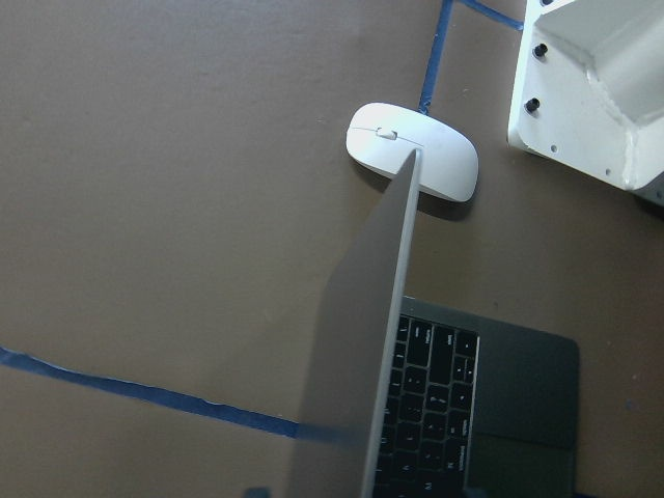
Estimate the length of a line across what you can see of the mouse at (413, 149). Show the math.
Real span ≈ 10.9 cm
Opposite edges: (350, 123), (477, 175)
Apparent span = √((477 − 350)² + (175 − 123)²) = 137 px
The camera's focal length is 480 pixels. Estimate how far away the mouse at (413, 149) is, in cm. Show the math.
Depth = focal length × real span ÷ apparent span = 480 × 10.9 ÷ 137 = 38.2 cm
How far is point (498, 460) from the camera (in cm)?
33.6
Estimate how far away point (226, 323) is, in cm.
31.9
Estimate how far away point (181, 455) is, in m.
0.294
